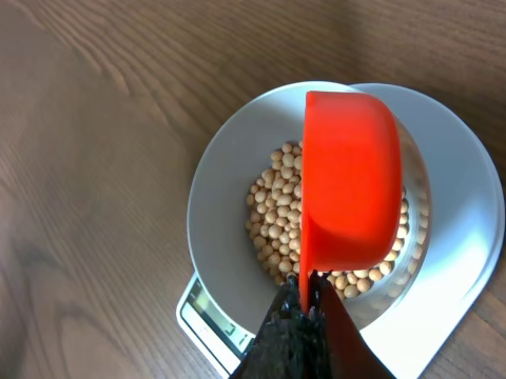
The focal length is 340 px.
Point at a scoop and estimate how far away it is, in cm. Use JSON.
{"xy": [352, 166], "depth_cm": 9.3}
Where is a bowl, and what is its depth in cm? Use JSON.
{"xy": [265, 124], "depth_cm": 18.3}
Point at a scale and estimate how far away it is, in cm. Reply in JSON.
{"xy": [406, 336], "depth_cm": 17.9}
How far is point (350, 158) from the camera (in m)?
0.094
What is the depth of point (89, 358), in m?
0.306
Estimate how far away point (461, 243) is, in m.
0.164
